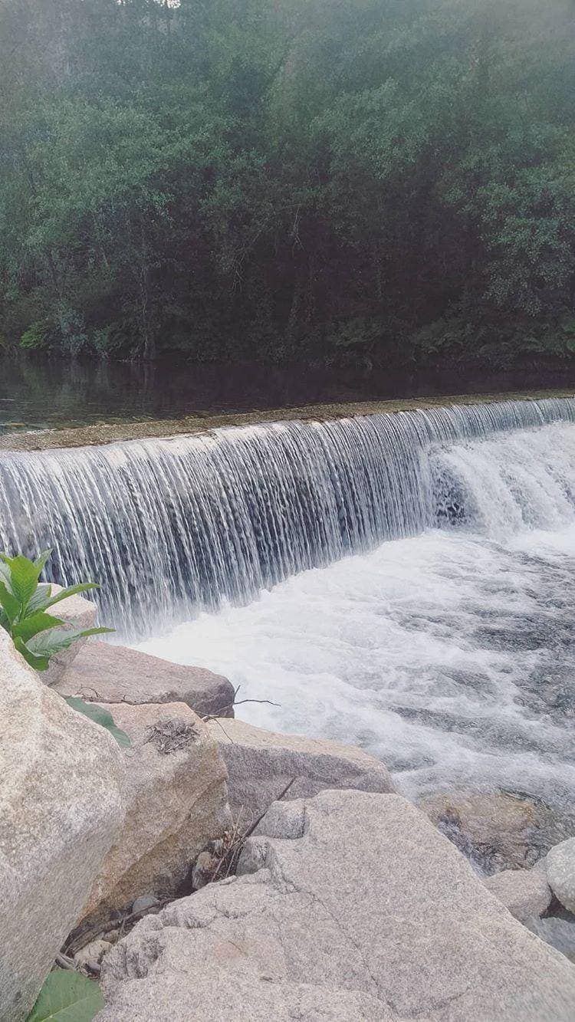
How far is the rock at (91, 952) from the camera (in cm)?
210.7
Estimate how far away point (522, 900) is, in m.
3.014
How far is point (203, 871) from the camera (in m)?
2.576
